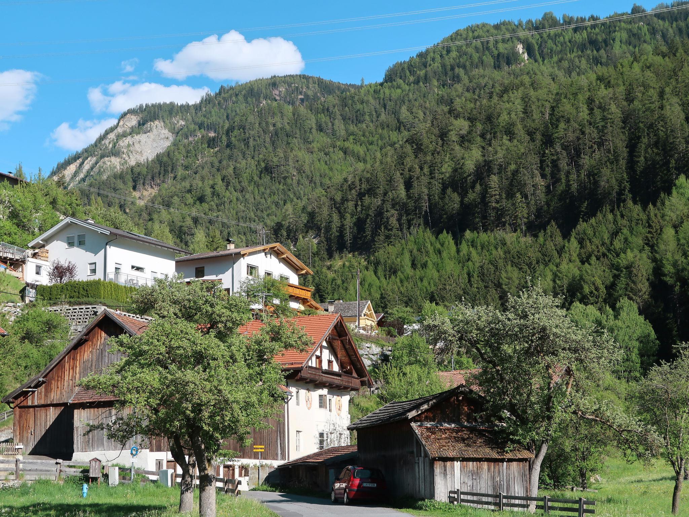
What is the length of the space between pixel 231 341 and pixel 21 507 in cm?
895

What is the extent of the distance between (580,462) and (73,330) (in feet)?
122

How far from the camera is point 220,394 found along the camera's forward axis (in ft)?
61.5

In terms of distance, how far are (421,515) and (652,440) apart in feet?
30.4

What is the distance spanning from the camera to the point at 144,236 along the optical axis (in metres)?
72.0

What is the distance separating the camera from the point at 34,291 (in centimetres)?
5706

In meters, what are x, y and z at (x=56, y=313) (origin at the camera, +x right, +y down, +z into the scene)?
(-21.78, 4.14, 51.75)

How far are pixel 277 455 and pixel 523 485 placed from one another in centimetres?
1439

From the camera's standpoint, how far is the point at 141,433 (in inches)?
794

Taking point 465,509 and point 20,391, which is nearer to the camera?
point 465,509

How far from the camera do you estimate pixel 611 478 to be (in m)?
47.0

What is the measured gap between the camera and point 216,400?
61.1 ft

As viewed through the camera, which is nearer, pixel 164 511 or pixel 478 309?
pixel 164 511

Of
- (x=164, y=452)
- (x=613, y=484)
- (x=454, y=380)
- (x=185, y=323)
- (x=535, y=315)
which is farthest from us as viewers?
(x=454, y=380)

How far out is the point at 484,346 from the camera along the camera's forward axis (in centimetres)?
2691

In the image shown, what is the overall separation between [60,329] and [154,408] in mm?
33631

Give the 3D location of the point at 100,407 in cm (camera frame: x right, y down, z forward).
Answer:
(-1194, 726, 3341)

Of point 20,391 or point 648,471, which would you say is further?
point 648,471

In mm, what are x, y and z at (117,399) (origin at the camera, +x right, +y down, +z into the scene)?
(-9917, 6168, 29891)

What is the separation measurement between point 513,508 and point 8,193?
65747 mm

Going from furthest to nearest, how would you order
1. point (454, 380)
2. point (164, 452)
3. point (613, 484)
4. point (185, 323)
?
1. point (454, 380)
2. point (613, 484)
3. point (164, 452)
4. point (185, 323)

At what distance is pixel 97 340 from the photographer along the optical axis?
3622 cm

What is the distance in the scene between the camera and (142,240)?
2581 inches
